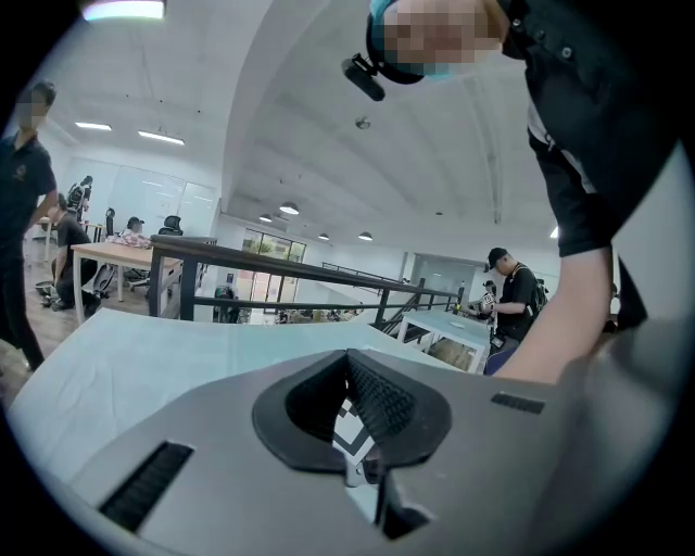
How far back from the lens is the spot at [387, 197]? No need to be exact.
183 inches.

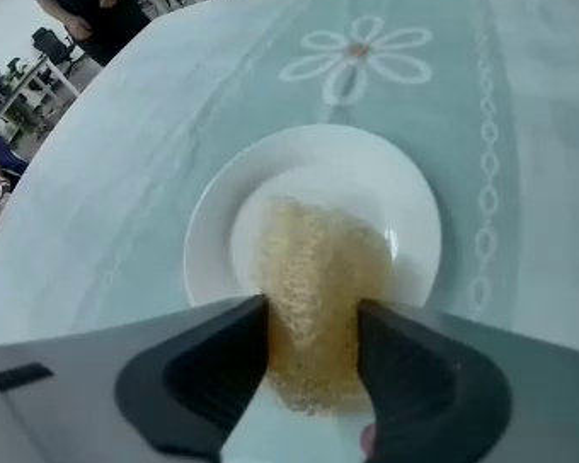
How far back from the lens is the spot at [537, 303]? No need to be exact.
4 inches.

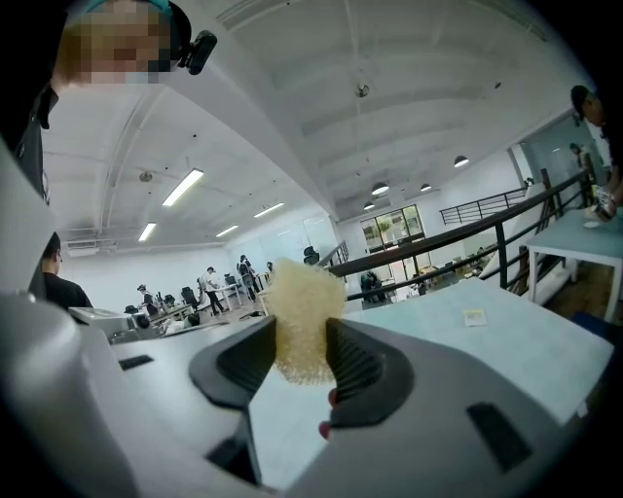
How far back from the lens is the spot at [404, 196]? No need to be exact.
212 inches.

